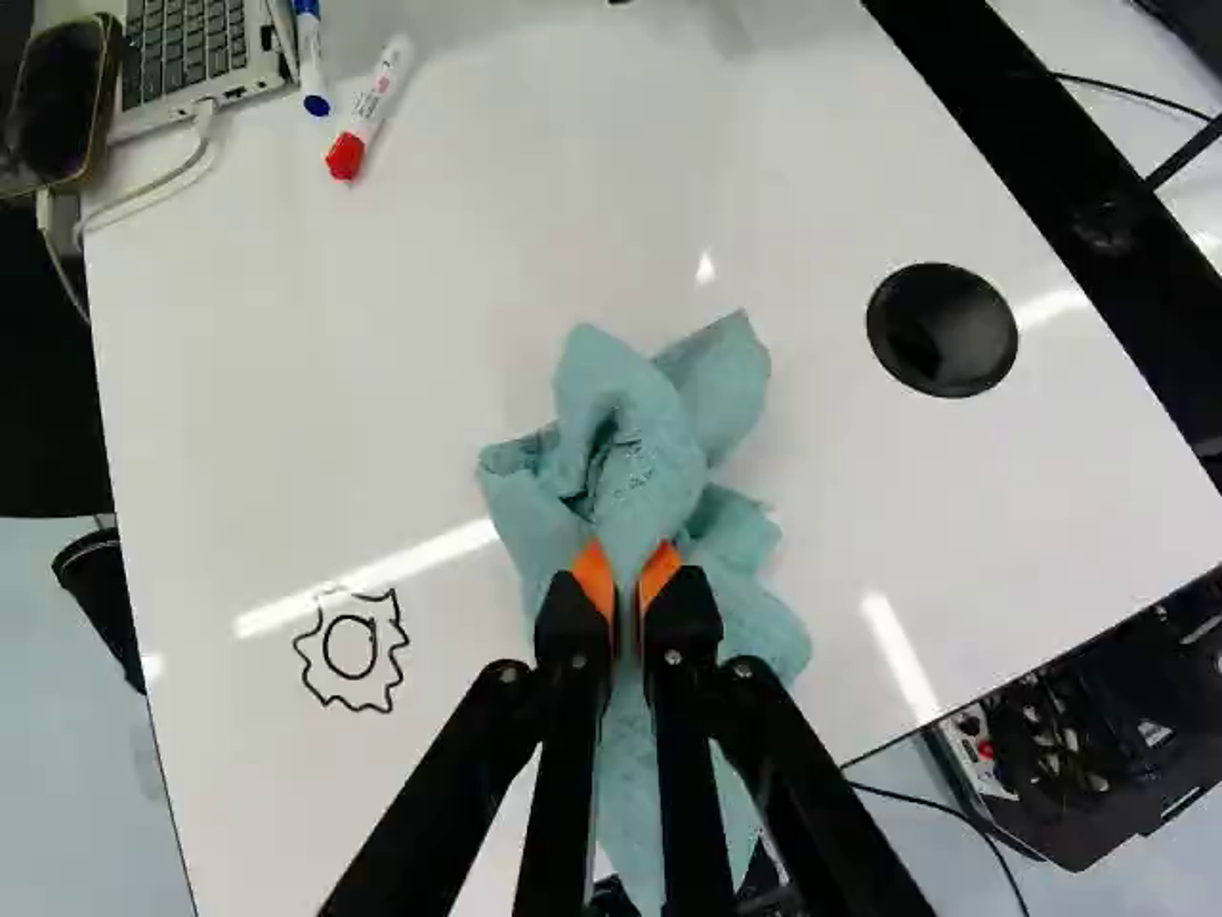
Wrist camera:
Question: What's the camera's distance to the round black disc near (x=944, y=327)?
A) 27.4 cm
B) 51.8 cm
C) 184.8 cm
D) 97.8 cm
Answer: A

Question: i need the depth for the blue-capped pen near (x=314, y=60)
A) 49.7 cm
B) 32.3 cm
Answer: B

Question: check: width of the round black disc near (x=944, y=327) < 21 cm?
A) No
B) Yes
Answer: B

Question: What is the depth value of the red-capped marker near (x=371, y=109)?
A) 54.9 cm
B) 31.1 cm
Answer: B

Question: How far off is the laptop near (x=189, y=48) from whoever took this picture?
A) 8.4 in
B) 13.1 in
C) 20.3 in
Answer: B

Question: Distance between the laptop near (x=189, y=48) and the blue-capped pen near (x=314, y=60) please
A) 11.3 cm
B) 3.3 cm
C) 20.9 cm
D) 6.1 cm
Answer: A

